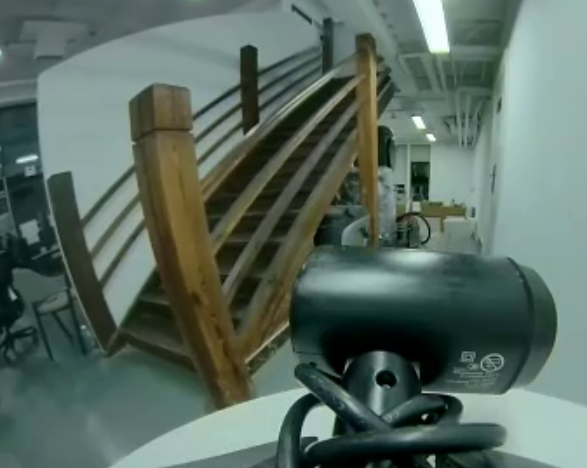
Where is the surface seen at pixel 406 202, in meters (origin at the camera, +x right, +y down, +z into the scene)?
(1.691, -0.544, 3.865)

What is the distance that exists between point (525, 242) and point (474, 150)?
3376 millimetres

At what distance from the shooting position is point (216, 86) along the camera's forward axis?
2.734 metres

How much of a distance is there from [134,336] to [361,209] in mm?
1957

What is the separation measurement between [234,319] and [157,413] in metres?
0.718

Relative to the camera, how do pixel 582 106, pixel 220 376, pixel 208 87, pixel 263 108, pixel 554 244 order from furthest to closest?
pixel 263 108
pixel 208 87
pixel 220 376
pixel 554 244
pixel 582 106

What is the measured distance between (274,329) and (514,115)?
87.67 inches

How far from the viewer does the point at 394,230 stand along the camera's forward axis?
123.58 inches

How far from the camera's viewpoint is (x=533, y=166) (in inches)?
38.37

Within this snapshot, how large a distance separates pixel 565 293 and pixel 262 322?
138.8 centimetres

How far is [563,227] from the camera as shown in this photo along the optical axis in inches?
22.73

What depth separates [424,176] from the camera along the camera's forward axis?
409.9cm

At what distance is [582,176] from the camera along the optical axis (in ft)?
1.565

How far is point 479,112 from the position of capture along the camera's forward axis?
314.6cm

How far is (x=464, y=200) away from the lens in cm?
381.1

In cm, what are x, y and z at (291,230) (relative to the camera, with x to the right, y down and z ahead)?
(-1.2, -2.2, 171.2)

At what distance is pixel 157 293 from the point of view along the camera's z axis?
1959mm

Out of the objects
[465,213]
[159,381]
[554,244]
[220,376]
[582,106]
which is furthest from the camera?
[465,213]

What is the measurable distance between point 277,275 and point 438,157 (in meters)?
3.717

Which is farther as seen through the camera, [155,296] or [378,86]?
[378,86]

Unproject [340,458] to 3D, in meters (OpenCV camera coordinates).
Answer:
(0.010, 0.070, 0.063)

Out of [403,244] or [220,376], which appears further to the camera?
[403,244]

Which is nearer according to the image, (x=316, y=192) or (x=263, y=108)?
(x=316, y=192)
